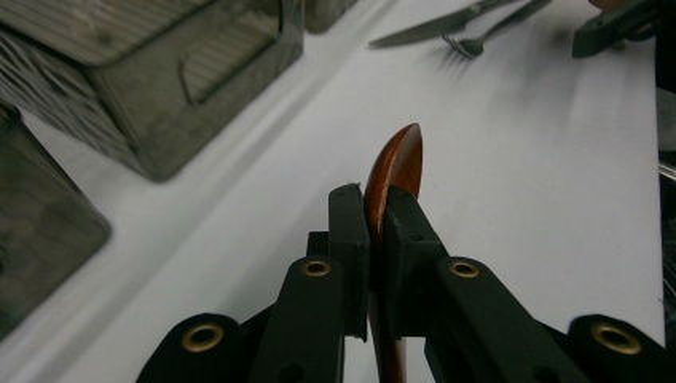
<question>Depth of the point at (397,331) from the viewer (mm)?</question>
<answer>80 mm</answer>
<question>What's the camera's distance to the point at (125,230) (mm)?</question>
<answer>176 mm</answer>
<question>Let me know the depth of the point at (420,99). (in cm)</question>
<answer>25.1 cm</answer>
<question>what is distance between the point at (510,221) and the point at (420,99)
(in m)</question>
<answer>0.106 m</answer>
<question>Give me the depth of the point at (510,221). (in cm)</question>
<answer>20.1 cm</answer>
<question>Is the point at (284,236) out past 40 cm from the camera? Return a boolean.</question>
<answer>false</answer>
